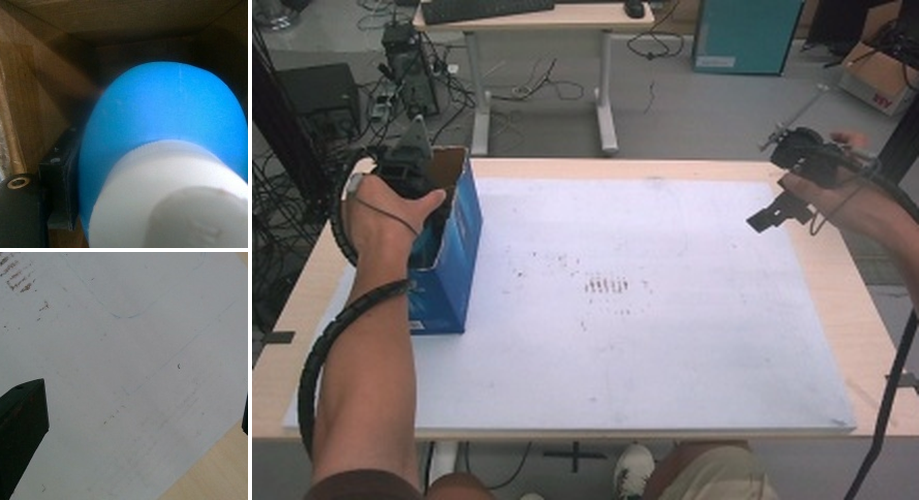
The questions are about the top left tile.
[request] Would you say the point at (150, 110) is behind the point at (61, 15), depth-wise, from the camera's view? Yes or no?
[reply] No
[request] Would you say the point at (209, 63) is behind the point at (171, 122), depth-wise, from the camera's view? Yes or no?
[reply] Yes
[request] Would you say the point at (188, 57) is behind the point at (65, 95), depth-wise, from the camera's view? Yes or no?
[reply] Yes
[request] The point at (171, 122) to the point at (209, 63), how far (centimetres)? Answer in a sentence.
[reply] The Euclidean distance from the point at (171, 122) to the point at (209, 63) measures 12.2 cm.
